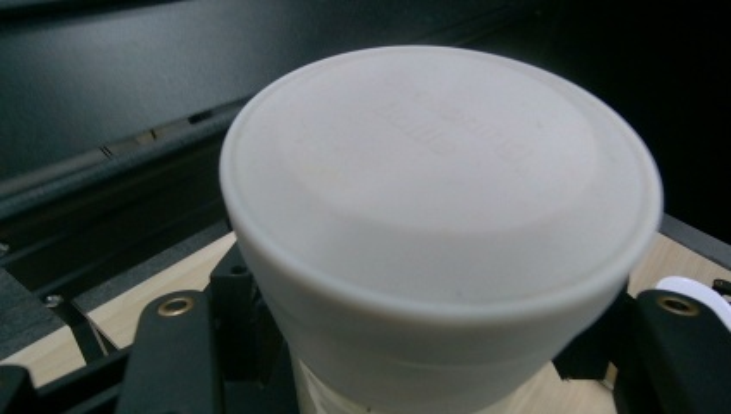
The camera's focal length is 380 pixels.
the surface at (500, 145) distance from lens:
2.6 inches
the surface at (278, 106) distance from lens:
2.9 inches
the surface at (247, 287) distance from lens:
3.0 inches
the surface at (357, 118) distance from lens:
2.8 inches
